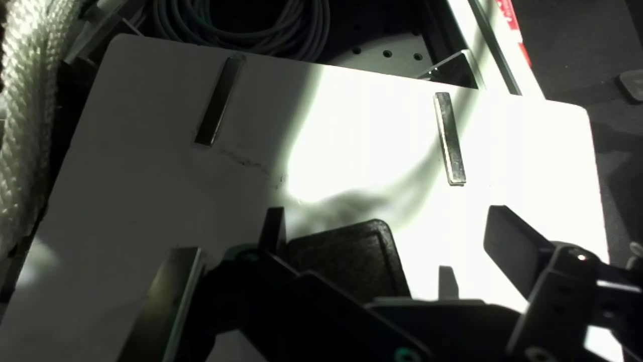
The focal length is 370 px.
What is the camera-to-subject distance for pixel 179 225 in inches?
7.46

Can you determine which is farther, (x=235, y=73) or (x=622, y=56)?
(x=622, y=56)

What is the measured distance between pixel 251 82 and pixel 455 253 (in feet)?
0.499

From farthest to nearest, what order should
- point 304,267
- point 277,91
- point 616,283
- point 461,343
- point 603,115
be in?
point 603,115, point 277,91, point 304,267, point 616,283, point 461,343

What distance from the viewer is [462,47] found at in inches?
10.22

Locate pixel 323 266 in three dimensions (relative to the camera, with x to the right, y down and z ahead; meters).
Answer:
(0.001, 0.039, 0.168)

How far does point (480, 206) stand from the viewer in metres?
0.205

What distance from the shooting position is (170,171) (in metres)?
0.200

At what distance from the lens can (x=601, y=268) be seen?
11.1cm

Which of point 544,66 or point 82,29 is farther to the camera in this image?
point 544,66

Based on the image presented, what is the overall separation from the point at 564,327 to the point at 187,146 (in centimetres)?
18.6

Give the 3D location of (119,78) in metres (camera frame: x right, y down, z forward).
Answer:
(-0.119, -0.060, 0.217)

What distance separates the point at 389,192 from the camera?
204 millimetres

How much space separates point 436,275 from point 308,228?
0.230 ft

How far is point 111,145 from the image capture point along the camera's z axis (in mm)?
203

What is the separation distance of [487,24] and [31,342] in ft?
1.070

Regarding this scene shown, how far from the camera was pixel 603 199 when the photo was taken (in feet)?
0.898
